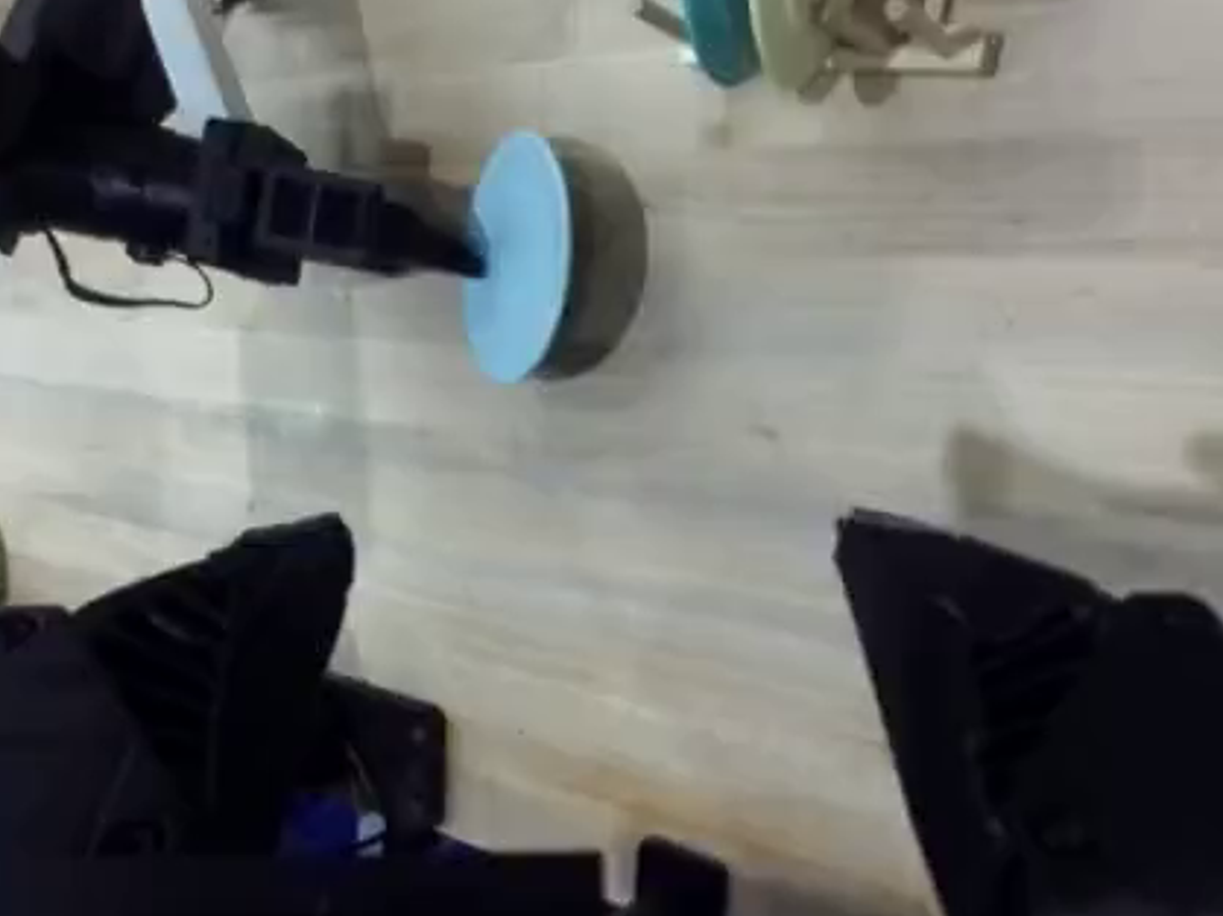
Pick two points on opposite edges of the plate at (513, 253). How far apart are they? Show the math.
Actual size ≈ 11.2 cm
Edges: (510, 382), (531, 132)
Size in the image = √((531 − 510)² + (382 − 132)²) = 251 px
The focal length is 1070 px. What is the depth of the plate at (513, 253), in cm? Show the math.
Depth = focal length × actual size / size in the image = 1070 × 11.2 / 251 = 47.7 cm
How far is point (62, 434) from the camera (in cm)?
78.6
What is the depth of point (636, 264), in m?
0.489
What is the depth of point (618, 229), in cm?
49.3
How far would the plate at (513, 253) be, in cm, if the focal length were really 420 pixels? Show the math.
Depth = focal length × actual size / size in the image = 420 × 11.2 / 251 = 18.7 cm
